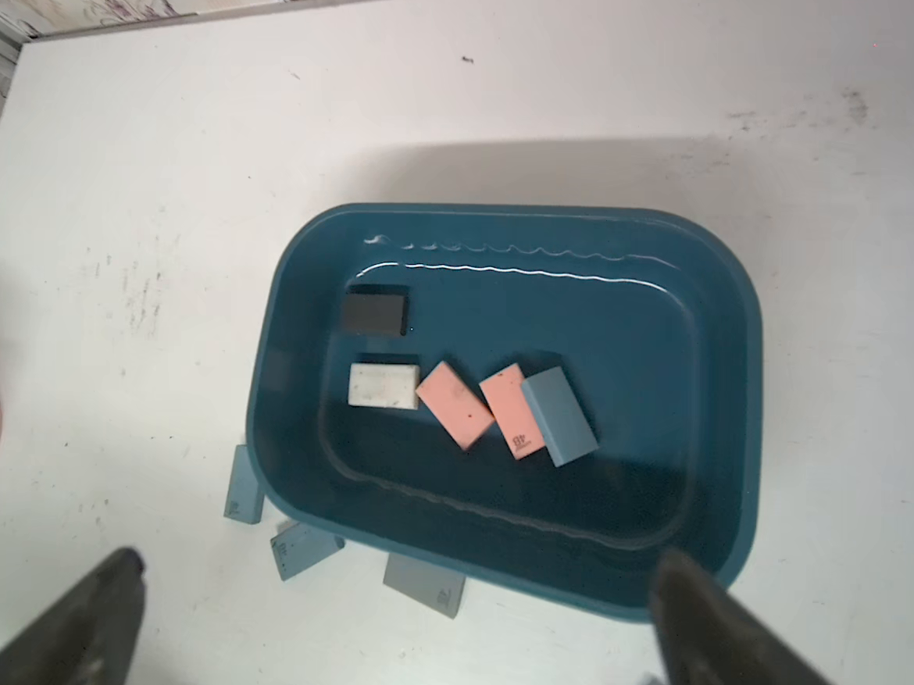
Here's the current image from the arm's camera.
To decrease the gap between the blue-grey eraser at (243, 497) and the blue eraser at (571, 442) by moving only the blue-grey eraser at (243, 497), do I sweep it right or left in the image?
right
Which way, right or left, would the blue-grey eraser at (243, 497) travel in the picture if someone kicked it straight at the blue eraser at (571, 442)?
right
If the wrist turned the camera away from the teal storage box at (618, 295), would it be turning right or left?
left
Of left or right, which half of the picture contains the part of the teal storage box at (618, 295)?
right
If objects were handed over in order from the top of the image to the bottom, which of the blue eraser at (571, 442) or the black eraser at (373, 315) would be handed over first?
the black eraser
